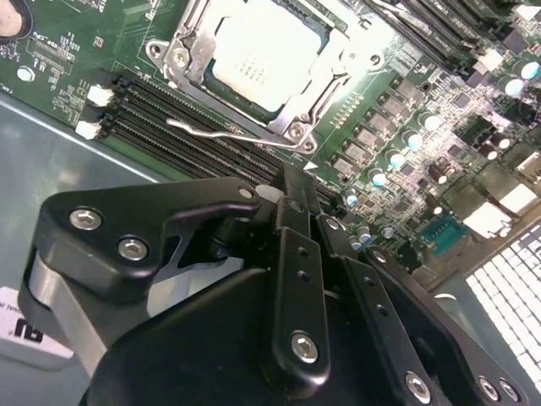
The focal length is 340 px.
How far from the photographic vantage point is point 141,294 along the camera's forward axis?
0.231 ft

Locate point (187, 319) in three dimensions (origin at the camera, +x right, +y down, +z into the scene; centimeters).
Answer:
(-1.6, 2.3, 6.6)

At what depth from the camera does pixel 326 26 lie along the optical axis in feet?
0.515

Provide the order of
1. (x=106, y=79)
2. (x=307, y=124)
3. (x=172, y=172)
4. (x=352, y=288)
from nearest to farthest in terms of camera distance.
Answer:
(x=352, y=288)
(x=106, y=79)
(x=307, y=124)
(x=172, y=172)

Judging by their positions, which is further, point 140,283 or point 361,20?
point 361,20

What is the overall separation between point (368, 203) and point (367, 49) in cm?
9.3

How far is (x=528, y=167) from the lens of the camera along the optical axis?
18.5cm

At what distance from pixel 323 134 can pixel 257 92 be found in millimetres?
46

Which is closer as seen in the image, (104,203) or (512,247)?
(104,203)

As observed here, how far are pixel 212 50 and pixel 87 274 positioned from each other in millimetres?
129

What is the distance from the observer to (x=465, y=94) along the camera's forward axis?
0.586 feet

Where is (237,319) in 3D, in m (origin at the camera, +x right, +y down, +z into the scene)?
(-0.007, 0.025, 0.071)

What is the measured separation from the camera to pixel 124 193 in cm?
8.4

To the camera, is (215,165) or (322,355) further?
(215,165)

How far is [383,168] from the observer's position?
203 mm

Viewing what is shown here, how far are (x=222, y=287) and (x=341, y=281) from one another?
0.036 metres

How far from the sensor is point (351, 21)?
0.520 ft

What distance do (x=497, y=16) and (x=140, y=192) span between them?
6.89 inches

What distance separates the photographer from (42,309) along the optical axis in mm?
75

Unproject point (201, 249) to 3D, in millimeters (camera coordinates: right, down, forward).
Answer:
(-21, 15, 106)

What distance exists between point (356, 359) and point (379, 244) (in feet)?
0.566

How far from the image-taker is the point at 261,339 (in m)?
0.067

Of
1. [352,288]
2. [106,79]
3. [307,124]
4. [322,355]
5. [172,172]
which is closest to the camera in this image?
[322,355]
